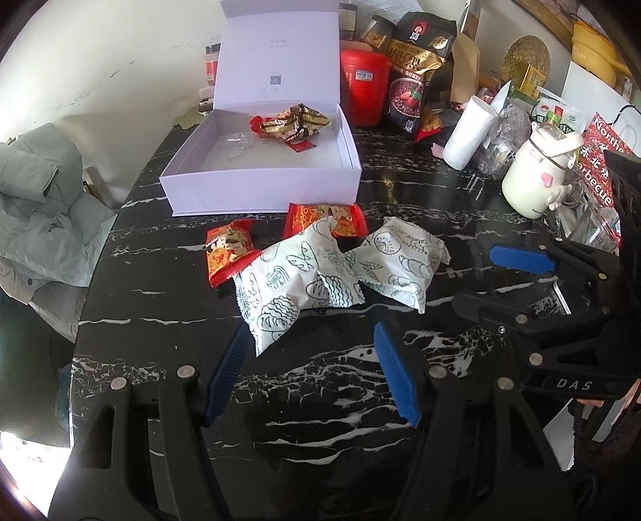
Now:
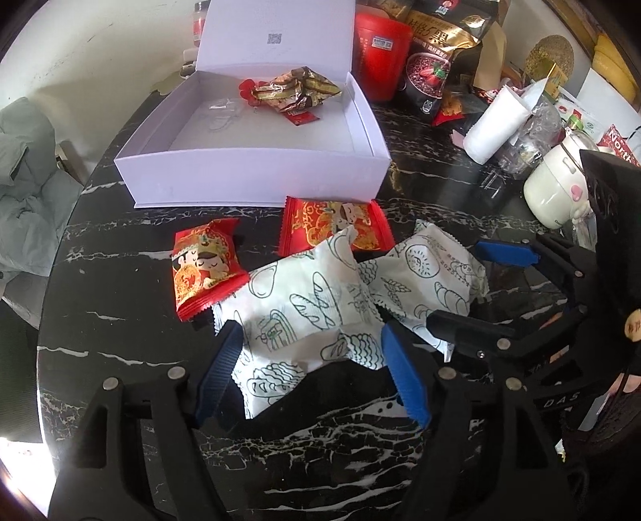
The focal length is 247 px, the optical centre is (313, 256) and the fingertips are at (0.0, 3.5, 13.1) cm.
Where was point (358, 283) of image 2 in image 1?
[333, 248]
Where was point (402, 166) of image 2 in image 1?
[383, 178]
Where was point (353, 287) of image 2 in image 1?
[328, 249]
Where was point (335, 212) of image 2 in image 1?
[323, 212]
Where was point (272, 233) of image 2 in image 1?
[279, 230]
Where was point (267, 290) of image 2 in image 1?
[272, 256]
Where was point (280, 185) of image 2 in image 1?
[284, 196]
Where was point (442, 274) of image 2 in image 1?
[404, 249]
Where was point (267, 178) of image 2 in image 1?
[275, 191]
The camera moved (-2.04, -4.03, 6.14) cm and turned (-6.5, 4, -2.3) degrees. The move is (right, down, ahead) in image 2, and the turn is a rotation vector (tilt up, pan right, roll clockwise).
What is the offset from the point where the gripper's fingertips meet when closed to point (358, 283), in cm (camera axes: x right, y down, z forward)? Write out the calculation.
Same point in image 1: (333, 248)
Lens distortion: small
Corrected for the turn = (333, 248) rotated by (6.5, -4, 2.3) degrees = (317, 220)
Disparity in y = 220 - 283 = -63 px
Pixels from centre = 220 - 256 = -36 px
Depth = (focal length * move down - pixels from centre * move ahead) / disparity = (247 * (-4.03) - (-36) * 6.14) / (-63) = (-995.41 - (-221.04)) / (-63) = -774.37 / (-63) = 12.3 cm
Right of the camera = (x - centre x) * depth / focal length = (358 - 313) * 12.3 / 247 = 2.2 cm
Down from the camera = (y - centre y) * depth / focal length = (283 - 256) * 12.3 / 247 = 1.3 cm
Offset = (right, down, depth) - fingertips = (2.2, 1.3, 12.3) - (0.0, 3.5, 13.1) = (2.2, -2.2, -0.8) cm
Would the fingertips close on that exact spot? no
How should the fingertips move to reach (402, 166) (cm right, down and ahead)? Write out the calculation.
Same point in image 1: (383, 178)
Lens distortion: too large to triangulate
Depth by eye ~ 25.5 cm
Right of the camera ~ 10.2 cm
Down from the camera ~ -10.3 cm
Offset = (right, down, depth) - fingertips = (10.2, -10.3, 25.5) - (0.0, 3.5, 13.1) = (10.2, -13.8, 12.4) cm
Would the fingertips close on that exact spot? no
